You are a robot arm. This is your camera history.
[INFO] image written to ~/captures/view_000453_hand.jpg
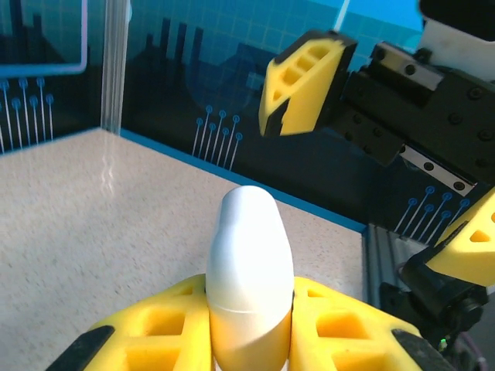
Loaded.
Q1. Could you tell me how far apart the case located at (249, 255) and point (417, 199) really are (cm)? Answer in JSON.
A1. {"value_cm": 70.5}

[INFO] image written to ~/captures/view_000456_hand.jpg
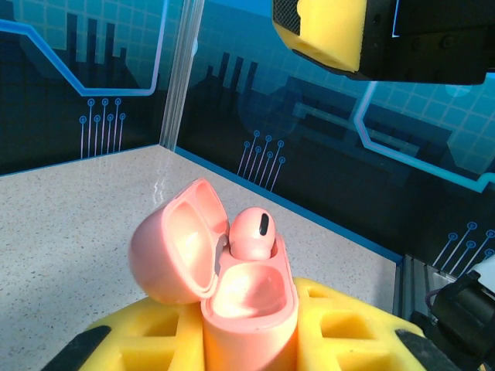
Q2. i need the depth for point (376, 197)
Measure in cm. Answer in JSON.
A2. {"value_cm": 71.0}

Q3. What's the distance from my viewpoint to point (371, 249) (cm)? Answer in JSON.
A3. {"value_cm": 70.7}

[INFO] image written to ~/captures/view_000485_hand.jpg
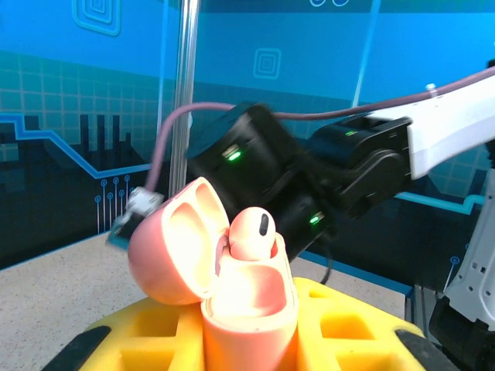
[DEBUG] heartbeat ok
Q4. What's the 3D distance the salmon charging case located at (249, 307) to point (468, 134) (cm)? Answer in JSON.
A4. {"value_cm": 28.2}

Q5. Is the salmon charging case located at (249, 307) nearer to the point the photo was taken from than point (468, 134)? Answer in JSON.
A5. {"value": true}

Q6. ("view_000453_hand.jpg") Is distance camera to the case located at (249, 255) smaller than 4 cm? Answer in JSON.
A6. {"value": false}

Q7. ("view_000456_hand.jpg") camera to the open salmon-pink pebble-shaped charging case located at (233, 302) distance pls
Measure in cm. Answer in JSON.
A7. {"value_cm": 6.9}

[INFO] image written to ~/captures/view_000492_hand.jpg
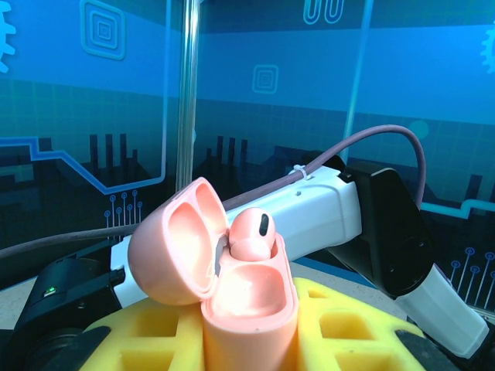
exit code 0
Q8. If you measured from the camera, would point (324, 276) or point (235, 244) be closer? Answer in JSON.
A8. {"value": "point (235, 244)"}

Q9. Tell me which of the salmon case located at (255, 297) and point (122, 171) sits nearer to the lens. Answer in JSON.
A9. {"value": "salmon case located at (255, 297)"}

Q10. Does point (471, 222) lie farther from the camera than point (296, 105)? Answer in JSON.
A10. {"value": false}

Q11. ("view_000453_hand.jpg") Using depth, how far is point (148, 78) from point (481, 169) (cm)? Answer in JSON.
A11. {"value_cm": 75.9}

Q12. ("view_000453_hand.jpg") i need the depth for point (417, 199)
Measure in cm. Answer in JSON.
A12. {"value_cm": 66.2}

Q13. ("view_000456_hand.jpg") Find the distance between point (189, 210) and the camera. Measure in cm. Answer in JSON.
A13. {"value_cm": 7.8}

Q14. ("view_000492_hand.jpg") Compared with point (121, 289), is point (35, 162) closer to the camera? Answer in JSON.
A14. {"value": false}

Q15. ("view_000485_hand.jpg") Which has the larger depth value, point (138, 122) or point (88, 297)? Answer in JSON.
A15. {"value": "point (138, 122)"}

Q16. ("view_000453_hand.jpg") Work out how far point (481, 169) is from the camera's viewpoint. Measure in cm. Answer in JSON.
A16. {"value_cm": 16.0}

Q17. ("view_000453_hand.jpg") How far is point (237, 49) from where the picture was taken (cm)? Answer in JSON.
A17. {"value_cm": 66.9}

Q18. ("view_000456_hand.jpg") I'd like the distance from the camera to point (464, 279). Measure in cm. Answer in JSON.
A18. {"value_cm": 37.2}

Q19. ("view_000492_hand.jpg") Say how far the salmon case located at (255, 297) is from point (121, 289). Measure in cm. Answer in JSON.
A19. {"value_cm": 13.6}

